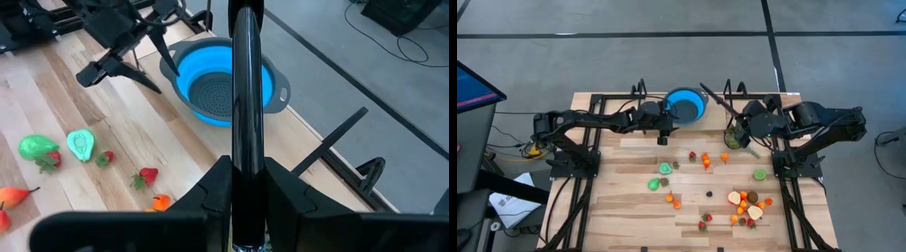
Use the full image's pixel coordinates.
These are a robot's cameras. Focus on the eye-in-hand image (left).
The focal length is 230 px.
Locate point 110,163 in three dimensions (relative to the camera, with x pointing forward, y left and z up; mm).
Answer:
(441, 222, -70)

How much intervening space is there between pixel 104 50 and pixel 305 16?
2.16 meters

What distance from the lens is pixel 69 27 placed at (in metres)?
0.59

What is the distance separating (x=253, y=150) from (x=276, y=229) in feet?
0.10

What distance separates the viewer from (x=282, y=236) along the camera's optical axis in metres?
0.07

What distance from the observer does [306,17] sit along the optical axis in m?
2.21

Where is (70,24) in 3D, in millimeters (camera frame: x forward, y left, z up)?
(589, 401, 269)

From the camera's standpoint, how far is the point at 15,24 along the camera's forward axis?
51.2 centimetres

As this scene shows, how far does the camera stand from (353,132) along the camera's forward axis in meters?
1.60

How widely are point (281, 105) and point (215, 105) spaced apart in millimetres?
139

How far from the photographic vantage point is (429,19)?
7.829ft

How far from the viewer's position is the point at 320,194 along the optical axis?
69 mm

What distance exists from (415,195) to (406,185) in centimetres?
6.5

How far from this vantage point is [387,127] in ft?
5.45

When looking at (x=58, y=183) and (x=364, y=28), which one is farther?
(x=364, y=28)

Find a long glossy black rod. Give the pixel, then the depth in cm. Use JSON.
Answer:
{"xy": [245, 83], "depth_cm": 10.1}

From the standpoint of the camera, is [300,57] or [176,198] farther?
[300,57]

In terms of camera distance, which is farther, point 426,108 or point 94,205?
point 426,108
